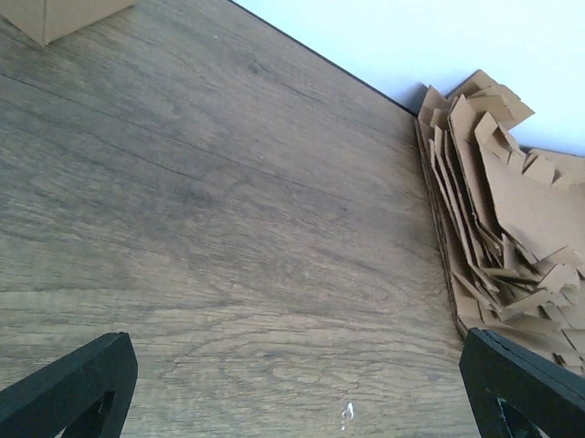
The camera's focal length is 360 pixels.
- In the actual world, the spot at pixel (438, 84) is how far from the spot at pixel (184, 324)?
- About 55.2 cm
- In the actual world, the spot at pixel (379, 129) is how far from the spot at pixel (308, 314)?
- About 31.7 cm
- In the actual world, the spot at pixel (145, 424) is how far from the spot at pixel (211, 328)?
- About 7.3 cm
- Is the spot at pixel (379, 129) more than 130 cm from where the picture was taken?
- No
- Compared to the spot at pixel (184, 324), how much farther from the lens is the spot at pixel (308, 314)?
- About 6.7 cm
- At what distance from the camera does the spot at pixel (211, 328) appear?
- About 26.9 cm
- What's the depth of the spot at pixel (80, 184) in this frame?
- About 25.4 cm
